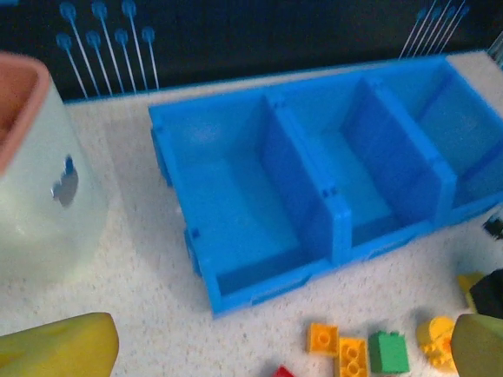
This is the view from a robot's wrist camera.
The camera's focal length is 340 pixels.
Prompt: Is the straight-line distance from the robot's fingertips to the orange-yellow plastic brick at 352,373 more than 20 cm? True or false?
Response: True

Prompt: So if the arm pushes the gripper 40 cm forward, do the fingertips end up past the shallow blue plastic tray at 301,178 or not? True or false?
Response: True

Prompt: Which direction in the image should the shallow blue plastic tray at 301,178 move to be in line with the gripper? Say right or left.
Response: left

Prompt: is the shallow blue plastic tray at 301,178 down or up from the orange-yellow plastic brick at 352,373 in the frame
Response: up

